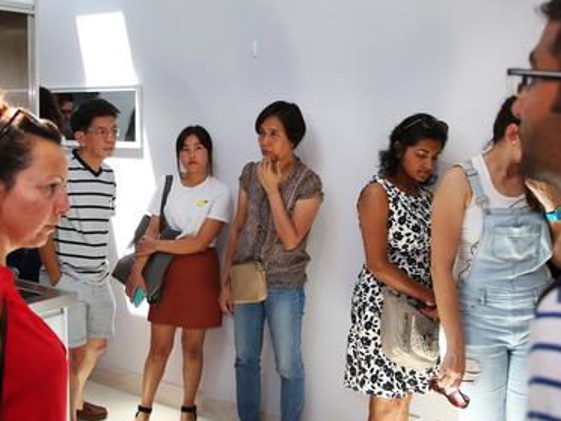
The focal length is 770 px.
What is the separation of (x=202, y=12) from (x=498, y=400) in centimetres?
236

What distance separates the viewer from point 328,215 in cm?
353

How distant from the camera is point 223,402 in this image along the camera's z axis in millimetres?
3949

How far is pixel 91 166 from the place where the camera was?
3401 mm

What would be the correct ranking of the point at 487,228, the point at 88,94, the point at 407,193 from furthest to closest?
1. the point at 88,94
2. the point at 407,193
3. the point at 487,228

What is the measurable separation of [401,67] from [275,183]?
0.72 metres

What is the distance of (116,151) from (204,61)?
79 cm

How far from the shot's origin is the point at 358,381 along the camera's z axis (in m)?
2.99

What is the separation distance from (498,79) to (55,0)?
267cm

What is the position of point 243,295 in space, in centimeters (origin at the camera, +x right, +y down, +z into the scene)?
(-17, 38, 344)

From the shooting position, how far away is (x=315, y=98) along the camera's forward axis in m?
3.52

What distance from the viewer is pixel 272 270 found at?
343 cm

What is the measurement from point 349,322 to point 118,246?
151 centimetres

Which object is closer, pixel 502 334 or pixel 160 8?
pixel 502 334

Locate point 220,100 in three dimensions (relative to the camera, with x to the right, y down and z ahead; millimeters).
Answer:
(-296, -543, 3800)

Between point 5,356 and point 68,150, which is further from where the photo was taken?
point 68,150

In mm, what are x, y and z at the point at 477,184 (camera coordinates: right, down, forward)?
(592, -76, 2389)

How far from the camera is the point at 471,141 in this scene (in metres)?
3.16

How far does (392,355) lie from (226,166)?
56.4 inches

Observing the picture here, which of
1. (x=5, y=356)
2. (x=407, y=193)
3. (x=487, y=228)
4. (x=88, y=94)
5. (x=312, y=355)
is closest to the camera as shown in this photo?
(x=5, y=356)

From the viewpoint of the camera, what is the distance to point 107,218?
344cm

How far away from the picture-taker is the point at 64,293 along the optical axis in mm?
2671
